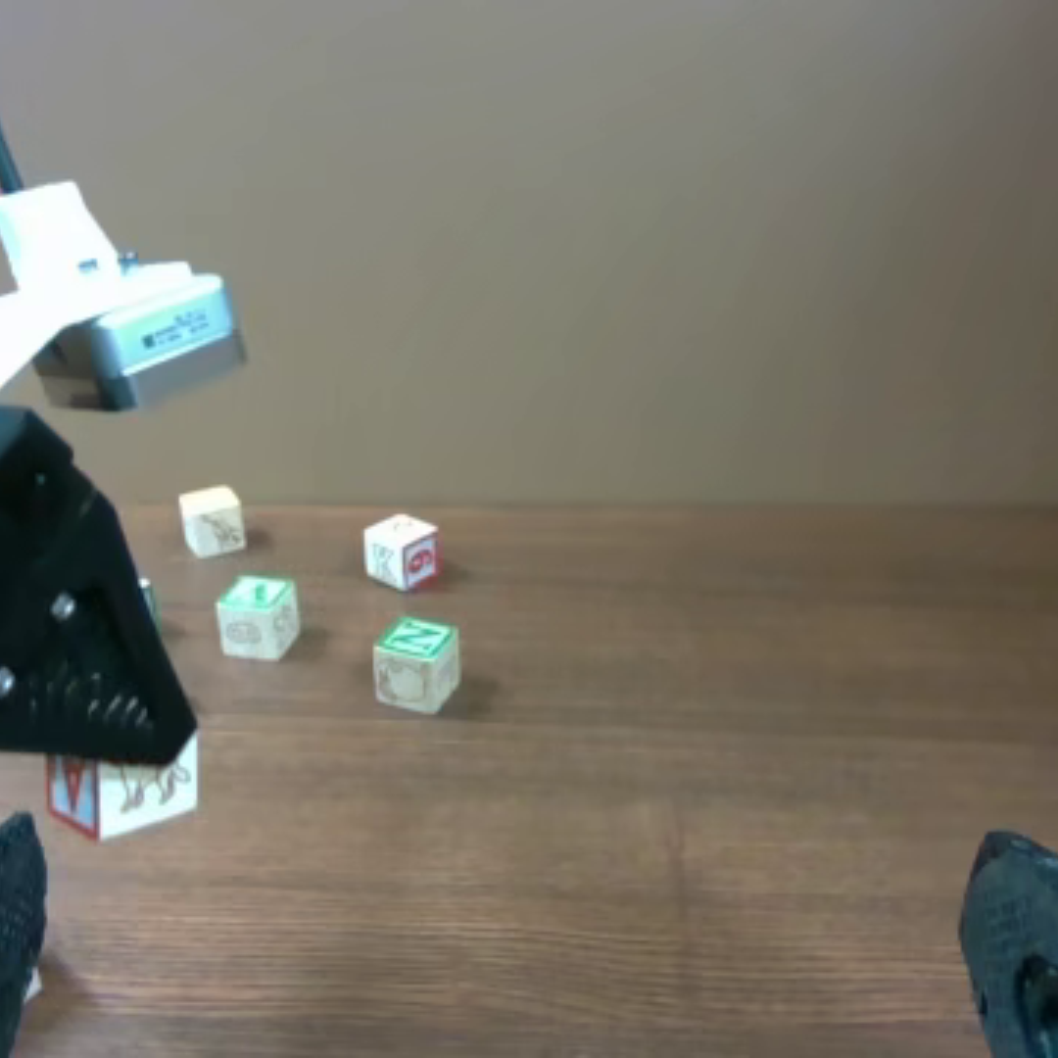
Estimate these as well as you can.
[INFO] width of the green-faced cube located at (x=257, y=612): 0.04 m.
